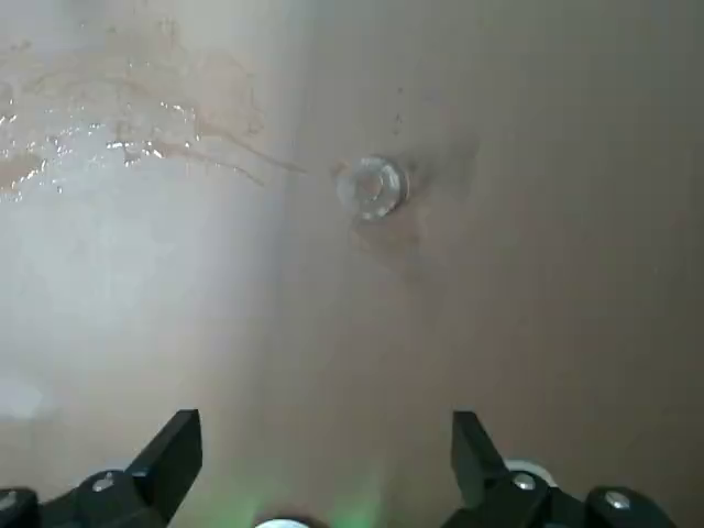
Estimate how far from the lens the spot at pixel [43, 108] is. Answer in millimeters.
Around 602 millimeters.
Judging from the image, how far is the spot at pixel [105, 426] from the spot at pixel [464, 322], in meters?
Around 0.587 meters.
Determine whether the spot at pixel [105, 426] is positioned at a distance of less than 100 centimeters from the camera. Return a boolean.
True
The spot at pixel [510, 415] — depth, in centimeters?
Around 63.2 centimeters.
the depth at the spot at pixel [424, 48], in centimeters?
Around 56.1 centimeters.
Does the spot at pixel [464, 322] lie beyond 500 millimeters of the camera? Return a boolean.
True
